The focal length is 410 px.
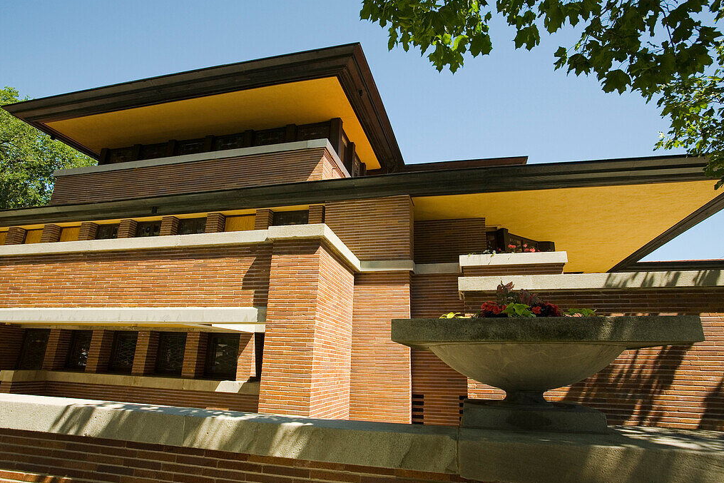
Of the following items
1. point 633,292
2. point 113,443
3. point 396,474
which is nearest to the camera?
point 396,474

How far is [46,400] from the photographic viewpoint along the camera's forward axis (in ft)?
13.5

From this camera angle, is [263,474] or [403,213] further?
[403,213]

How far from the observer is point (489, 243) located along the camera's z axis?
48.3 ft

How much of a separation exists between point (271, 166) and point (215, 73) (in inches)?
138

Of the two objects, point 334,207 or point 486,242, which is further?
point 486,242

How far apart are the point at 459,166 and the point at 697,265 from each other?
12.2 m

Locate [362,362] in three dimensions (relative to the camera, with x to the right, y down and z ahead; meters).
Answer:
(0.02, 3.13, 10.64)

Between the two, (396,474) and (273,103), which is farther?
(273,103)

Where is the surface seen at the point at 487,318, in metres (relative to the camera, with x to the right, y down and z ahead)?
(1.00, 0.61, 3.25)

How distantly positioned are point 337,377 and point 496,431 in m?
6.66

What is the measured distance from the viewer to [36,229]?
14.2 meters

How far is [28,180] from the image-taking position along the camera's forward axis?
90.1ft

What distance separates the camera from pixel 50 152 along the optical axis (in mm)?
28362

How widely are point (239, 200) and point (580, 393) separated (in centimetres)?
992

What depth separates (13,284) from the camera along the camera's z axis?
10.9 metres

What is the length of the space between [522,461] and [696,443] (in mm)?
1396

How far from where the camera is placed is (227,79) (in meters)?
12.9

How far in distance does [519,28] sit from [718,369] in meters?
6.82

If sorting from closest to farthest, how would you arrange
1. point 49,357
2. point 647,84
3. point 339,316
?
1. point 647,84
2. point 339,316
3. point 49,357

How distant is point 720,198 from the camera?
12374 mm

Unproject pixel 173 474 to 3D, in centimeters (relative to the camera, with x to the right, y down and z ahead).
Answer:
(-162, 200, 351)

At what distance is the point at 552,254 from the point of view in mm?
9449
